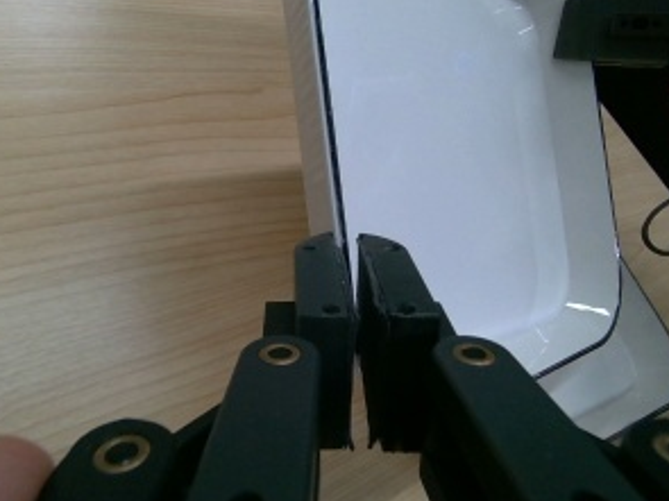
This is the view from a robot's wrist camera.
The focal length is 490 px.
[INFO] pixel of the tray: (459, 148)
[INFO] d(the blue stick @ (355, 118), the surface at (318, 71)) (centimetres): Blue stick not found.
